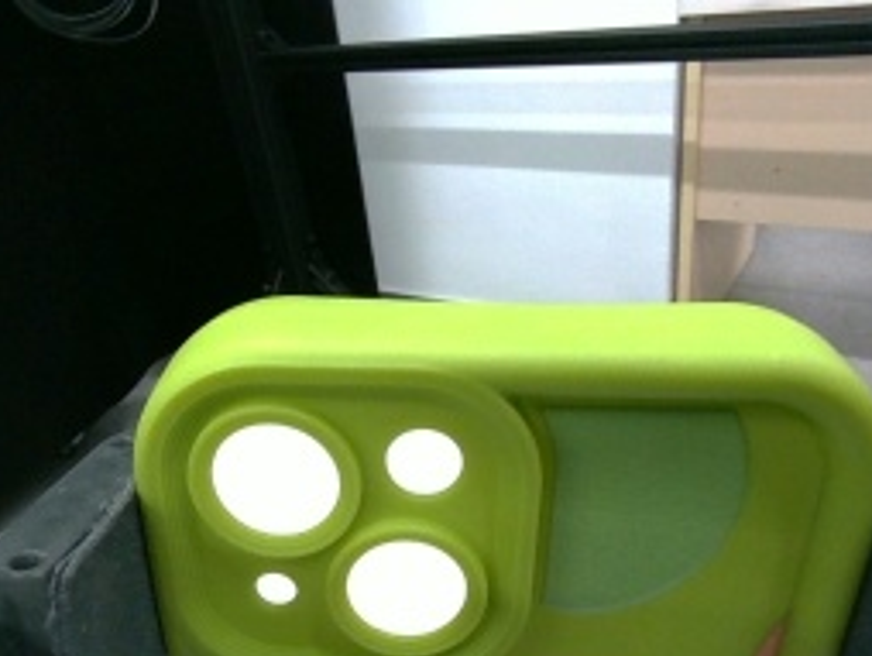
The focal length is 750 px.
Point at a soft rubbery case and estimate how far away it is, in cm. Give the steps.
Position in the image: (509, 513)
Endpoints: (152, 561), (863, 561)
Size in pixels = 863 - 152 = 711 px
Physical size ≈ 7.5 cm
Distance from the camera = focal length · physical size / size in pixels = 750 · 7.5 / 711 = 7.9 cm
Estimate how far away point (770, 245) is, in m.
1.972
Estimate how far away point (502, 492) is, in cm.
7.5
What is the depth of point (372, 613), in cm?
8.0
